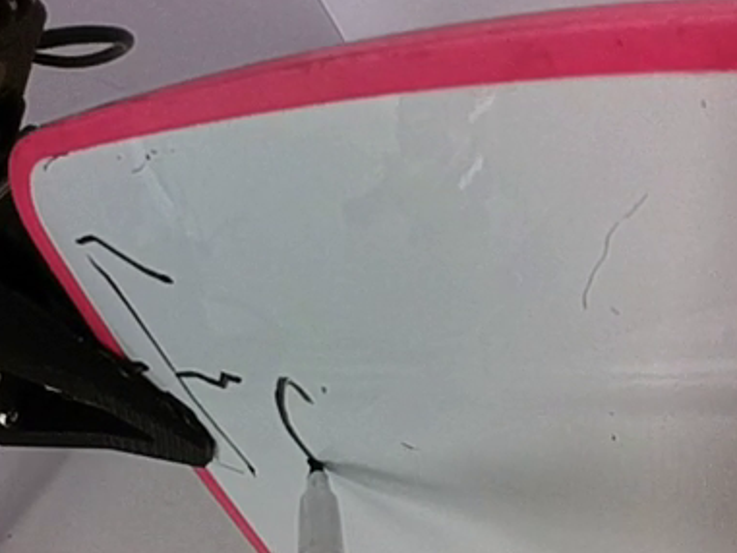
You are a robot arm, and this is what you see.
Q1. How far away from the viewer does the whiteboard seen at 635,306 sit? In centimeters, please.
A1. Approx. 7.7cm

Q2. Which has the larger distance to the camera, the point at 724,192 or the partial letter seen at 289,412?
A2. The partial letter seen at 289,412

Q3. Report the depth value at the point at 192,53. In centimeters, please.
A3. Approx. 65.8cm

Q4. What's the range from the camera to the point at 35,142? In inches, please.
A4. Approx. 4.8in

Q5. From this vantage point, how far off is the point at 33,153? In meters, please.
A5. Approx. 0.125m

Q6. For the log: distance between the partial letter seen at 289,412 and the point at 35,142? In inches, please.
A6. Approx. 3.0in

